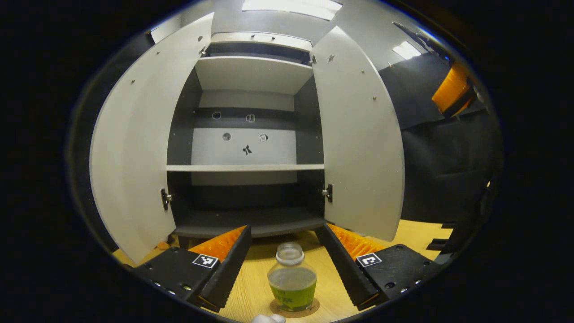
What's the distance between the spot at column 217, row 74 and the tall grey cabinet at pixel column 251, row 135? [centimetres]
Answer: 36.7 centimetres
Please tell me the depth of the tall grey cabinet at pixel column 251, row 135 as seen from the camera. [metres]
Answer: 0.642 metres
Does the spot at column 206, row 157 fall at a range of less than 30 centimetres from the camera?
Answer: No
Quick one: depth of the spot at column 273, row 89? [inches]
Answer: 25.4 inches
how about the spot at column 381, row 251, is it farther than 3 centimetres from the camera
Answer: Yes
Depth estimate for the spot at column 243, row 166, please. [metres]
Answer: 0.349 metres
